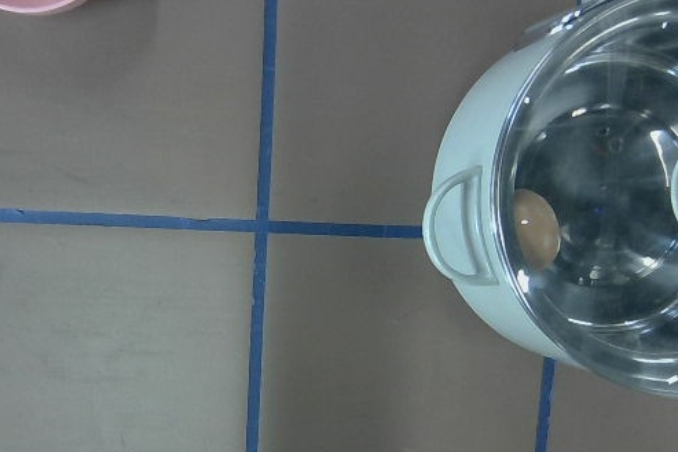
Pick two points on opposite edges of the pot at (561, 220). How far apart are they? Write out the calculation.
True size ≈ 21.3 cm
Opposite edges: (560, 15), (560, 360)
Size in pixels = 360 - 15 = 345 px
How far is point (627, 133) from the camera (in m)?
0.464
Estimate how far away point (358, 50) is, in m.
0.492
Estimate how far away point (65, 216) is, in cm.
50.1
